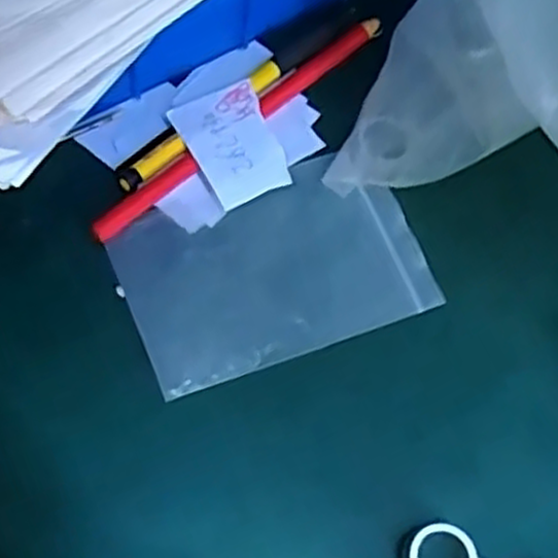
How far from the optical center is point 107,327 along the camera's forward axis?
317mm

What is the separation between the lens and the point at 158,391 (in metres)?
0.31

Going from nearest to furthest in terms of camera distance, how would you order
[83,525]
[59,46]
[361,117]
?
[59,46], [83,525], [361,117]

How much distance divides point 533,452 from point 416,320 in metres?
0.07

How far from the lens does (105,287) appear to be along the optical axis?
32.0 centimetres

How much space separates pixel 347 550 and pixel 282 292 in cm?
10.4

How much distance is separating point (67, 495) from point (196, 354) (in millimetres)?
74

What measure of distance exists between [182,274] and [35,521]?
11.4cm

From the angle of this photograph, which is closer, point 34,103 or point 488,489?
point 34,103

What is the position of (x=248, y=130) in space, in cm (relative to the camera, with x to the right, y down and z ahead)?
(-1.4, -6.4, 34.9)

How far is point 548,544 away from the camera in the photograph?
307 mm

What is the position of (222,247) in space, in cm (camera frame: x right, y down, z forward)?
(-2.4, -1.3, 33.3)

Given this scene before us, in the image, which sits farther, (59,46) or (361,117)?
(361,117)

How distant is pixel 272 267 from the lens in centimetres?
33.0

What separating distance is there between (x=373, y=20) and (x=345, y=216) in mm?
98

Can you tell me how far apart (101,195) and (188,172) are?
3.9 centimetres

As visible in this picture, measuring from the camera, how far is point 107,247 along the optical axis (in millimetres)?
324

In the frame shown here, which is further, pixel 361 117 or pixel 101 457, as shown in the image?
pixel 361 117

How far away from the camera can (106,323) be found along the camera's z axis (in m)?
0.32

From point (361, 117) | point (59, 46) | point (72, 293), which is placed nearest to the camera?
point (59, 46)

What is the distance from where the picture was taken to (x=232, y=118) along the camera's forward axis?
1.143 feet

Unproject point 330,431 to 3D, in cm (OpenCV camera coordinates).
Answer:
(2.0, 6.0, 31.2)

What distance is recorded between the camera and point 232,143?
1.129ft
